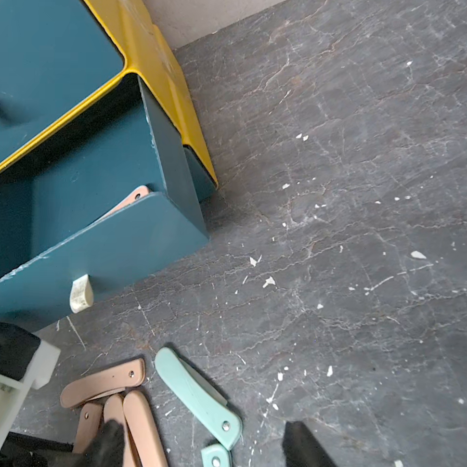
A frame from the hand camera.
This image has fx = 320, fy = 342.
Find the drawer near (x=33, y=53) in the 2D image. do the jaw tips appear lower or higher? lower
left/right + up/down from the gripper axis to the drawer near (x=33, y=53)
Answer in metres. left by 0.108 / up by 0.100
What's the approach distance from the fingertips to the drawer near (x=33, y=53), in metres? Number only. 0.165
